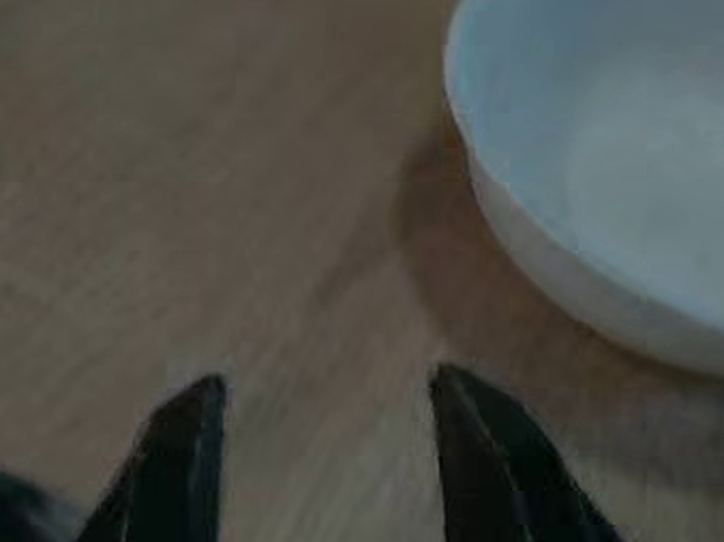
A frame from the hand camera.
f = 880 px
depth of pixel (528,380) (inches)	8.8
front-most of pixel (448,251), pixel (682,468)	pixel (682,468)
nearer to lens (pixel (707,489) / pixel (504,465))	pixel (504,465)
